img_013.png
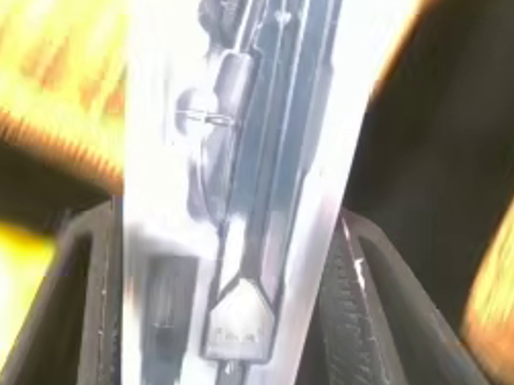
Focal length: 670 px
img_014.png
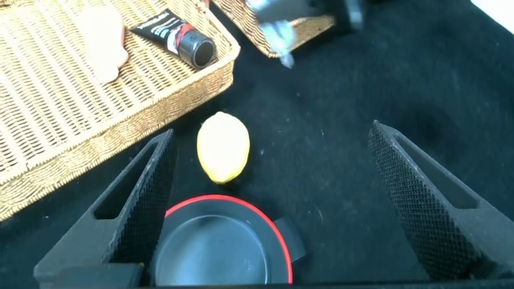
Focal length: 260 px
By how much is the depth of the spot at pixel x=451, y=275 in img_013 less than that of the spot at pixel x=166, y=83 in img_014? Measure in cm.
10.1 cm

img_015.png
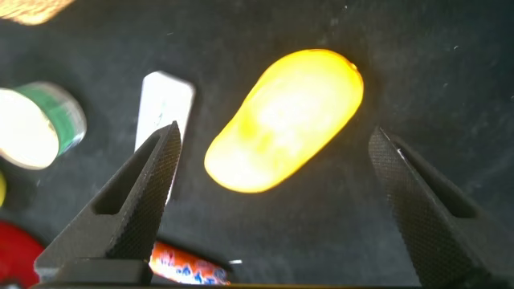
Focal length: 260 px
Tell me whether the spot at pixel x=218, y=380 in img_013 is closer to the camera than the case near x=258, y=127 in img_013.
no

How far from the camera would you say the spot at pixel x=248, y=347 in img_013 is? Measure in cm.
12.9 cm

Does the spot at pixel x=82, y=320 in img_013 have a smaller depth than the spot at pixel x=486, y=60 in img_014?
yes

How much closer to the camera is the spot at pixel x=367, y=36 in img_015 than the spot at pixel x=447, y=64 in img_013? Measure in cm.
13.1 cm

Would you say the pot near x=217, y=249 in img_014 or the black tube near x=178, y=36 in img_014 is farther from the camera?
the black tube

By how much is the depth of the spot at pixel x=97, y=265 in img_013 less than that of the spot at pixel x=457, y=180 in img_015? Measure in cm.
8.6 cm

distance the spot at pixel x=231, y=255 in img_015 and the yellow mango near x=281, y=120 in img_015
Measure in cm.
19.0 cm

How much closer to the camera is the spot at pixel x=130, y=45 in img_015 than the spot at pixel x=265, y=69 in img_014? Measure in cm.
23.3 cm

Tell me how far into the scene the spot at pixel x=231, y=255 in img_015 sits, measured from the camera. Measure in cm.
27.9 cm

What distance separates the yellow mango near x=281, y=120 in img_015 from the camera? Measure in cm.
14.8 cm

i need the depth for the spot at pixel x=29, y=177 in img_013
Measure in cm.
28.3 cm

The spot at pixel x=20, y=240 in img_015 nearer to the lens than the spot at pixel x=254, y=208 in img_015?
no

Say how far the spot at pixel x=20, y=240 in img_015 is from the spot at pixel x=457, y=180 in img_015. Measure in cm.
46.0 cm

